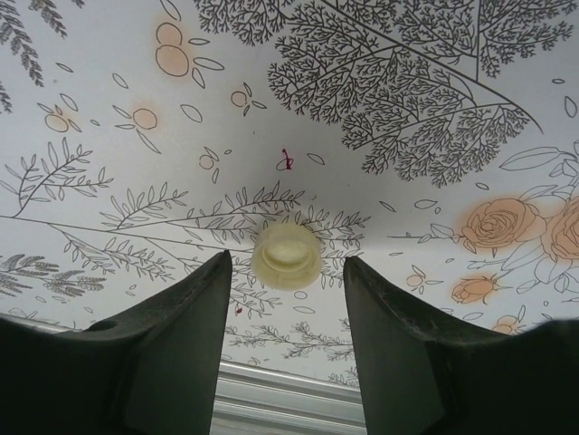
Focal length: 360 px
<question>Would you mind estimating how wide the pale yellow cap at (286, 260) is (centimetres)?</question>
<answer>3</answer>
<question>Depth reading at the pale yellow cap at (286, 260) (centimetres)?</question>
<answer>16</answer>
